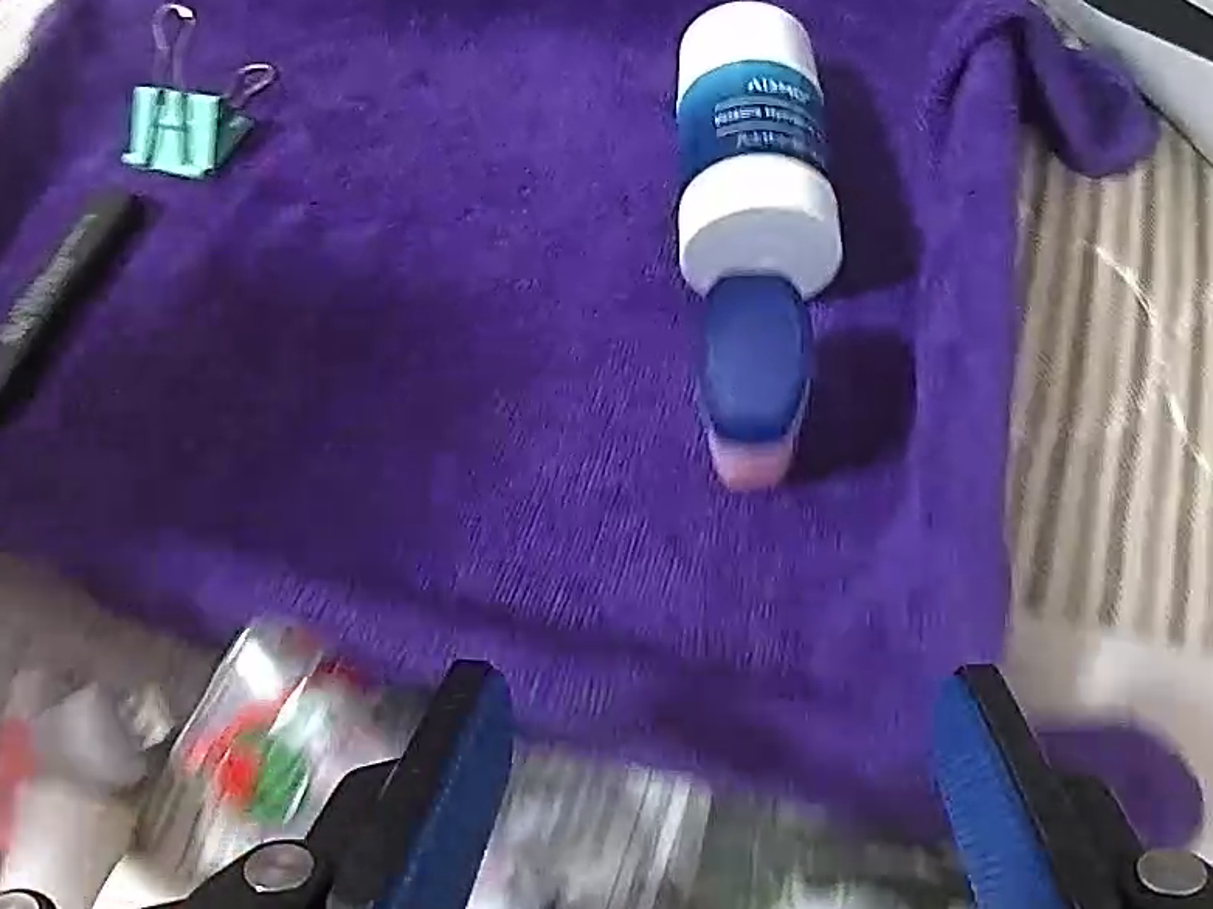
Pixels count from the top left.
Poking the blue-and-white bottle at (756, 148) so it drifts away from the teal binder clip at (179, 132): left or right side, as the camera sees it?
Left.
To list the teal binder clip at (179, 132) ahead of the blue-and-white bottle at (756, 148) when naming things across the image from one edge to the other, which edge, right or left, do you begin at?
Left.
